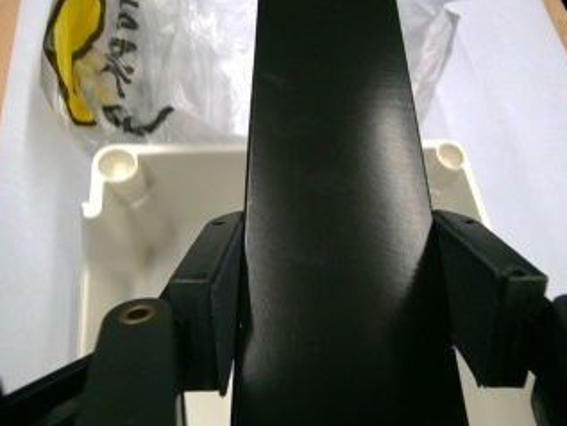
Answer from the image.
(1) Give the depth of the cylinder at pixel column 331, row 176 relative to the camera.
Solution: From the viewpoint of this photo, the cylinder at pixel column 331, row 176 is 3.7 inches away.
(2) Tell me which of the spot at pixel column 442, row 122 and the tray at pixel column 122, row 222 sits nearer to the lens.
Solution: Of the spot at pixel column 442, row 122 and the tray at pixel column 122, row 222, the camera is closer to the tray at pixel column 122, row 222.
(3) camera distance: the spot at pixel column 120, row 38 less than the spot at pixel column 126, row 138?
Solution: No
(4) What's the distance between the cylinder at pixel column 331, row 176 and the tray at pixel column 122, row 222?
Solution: The segment joining the cylinder at pixel column 331, row 176 and the tray at pixel column 122, row 222 has a length of 5.5 inches.
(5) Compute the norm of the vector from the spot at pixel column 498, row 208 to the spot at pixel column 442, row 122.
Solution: distance from the spot at pixel column 498, row 208 to the spot at pixel column 442, row 122 is roughly 3.4 inches
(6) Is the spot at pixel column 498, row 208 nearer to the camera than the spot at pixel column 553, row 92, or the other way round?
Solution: Checking the spot at pixel column 553, row 92 against the spot at pixel column 498, row 208, the one with less depth is the spot at pixel column 498, row 208.
